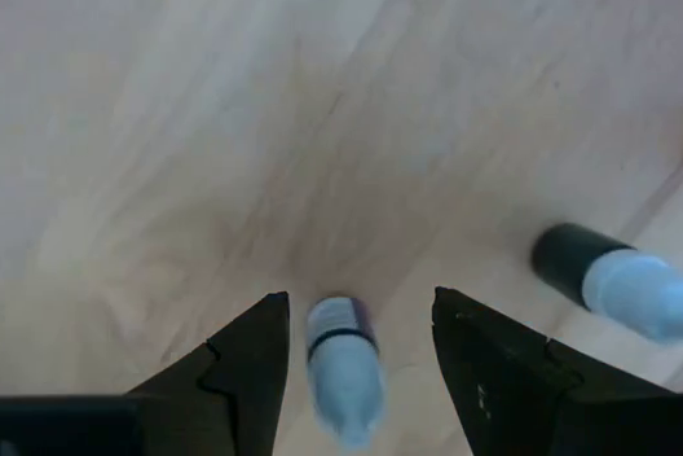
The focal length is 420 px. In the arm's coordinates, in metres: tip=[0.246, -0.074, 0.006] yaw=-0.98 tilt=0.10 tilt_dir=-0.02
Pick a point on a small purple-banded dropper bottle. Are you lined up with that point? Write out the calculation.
Small purple-banded dropper bottle: at (342, 365)
Spot straight below the gripper: (358, 300)
Gap right in the picture ≈ -0.006 m
Gap up in the picture ≈ -0.006 m
Picture right, in the arm's axes = (cos(yaw), sin(yaw)) = (cos(-0.98), sin(-0.98)) = (0.557, -0.830)
Picture up, in the arm's axes = (-sin(yaw), cos(yaw)) = (0.830, 0.557)
Move = gap right * picture right + gap up * picture up = -0.006 * (0.557, -0.830) + (-0.006) * (0.830, 0.557) = (-0.008, 0.002) m
Target = tip + move = (0.246, -0.074) + (-0.008, 0.002) = (0.238, -0.072) m
Length of the move = sqrt((-0.008)^2 + 0.002^2) = 0.008 m
Lined up (within 0.02 m)? 0.008 < 0.02, so yes
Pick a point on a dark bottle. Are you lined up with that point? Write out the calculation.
Dark bottle: at (626, 275)
Spot straight below the gripper: (358, 300)
Gap right in the picture ≈ 0.057 m
Gap up in the picture ≈ 0.013 m
Picture right, in the arm's axes = (cos(yaw), sin(yaw)) = (cos(-0.98), sin(-0.98)) = (0.557, -0.830)
Picture up, in the arm's axes = (-sin(yaw), cos(yaw)) = (0.830, 0.557)
Move = gap right * picture right + gap up * picture up = 0.057 * (0.557, -0.830) + 0.013 * (0.830, 0.557) = (0.043, -0.040) m
Target = tip + move = (0.246, -0.074) + (0.043, -0.040) = (0.289, -0.114) m
Length of the move = sqrt(0.043^2 + (-0.040)^2) = 0.059 m
Lined up (within 0.02 m)? 0.059 >= 0.02, so no
